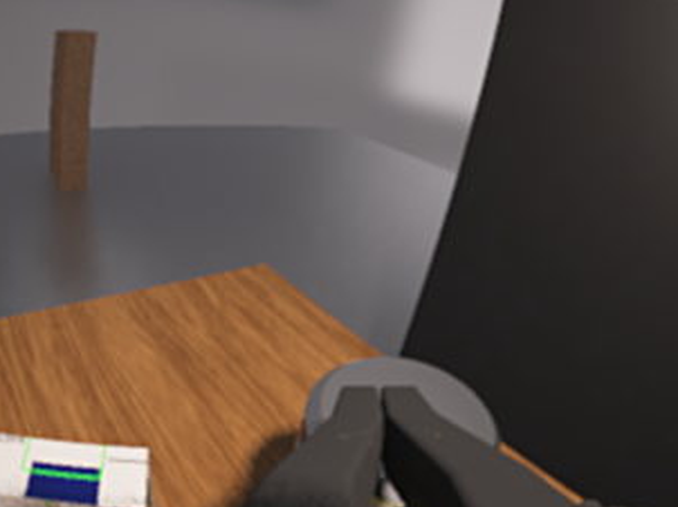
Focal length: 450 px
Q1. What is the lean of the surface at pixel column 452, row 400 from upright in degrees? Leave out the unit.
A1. 90

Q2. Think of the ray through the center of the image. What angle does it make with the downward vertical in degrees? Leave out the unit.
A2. 65

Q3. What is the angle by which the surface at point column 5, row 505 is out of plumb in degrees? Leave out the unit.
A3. 0

